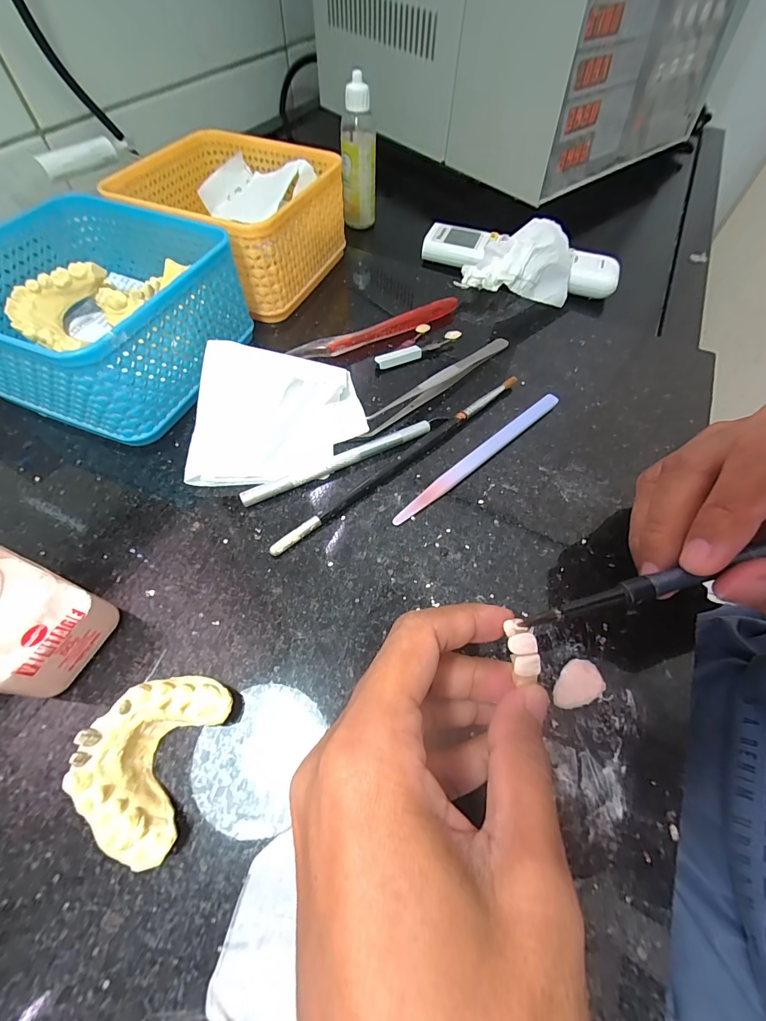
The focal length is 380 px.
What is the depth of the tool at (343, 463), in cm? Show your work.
Opposite edges: (241, 503), (448, 420)
True size across the line of sight ≈ 12.7 cm
Size in pixels = √((448 - 241)² + (503 - 420)²) = 223 px
Distance = focal length × true size / size in pixels = 380 × 12.7 / 223 = 21.6 cm
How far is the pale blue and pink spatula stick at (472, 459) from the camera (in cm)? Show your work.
Opposite edges: (392, 524), (556, 396)
True size across the line of sight ≈ 12.3 cm
Size in pixels = √((556 - 392)² + (524 - 396)²) = 208 px
Distance = focal length × true size / size in pixels = 380 × 12.3 / 208 = 22.5 cm
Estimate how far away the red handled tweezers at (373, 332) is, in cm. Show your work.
Opposite edges: (290, 355), (457, 300)
True size across the line of sight ≈ 12.6 cm
Size in pixels = √((457 - 290)² + (355 - 300)²) = 176 px
Distance = focal length × true size / size in pixels = 380 × 12.6 / 176 = 27.2 cm
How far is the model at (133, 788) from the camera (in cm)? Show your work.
Opposite edges: (201, 676), (120, 864)
True size across the line of sight ≈ 7.3 cm
Size in pixels = √((201 - 120)² + (864 - 676)²) = 205 px
Distance = focal length × true size / size in pixels = 380 × 7.3 / 205 = 13.5 cm
